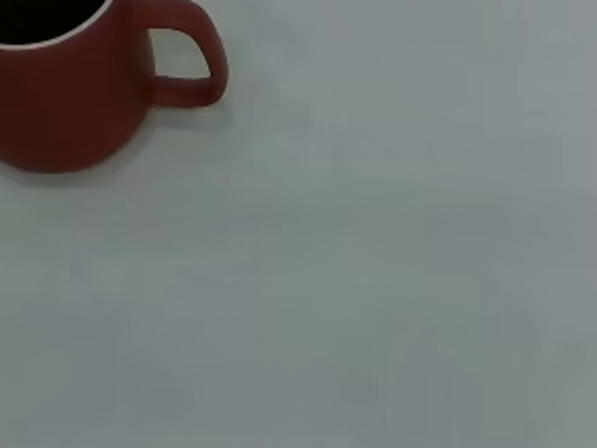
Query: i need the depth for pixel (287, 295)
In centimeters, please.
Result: 54.4 cm.
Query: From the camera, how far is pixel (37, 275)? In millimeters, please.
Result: 544 mm.
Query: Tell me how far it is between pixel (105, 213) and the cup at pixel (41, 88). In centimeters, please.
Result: 7.2 cm.
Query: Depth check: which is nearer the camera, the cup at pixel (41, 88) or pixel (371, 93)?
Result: The cup at pixel (41, 88).
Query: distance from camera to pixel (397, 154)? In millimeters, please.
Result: 585 mm.
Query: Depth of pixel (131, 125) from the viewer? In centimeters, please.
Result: 56.9 cm.
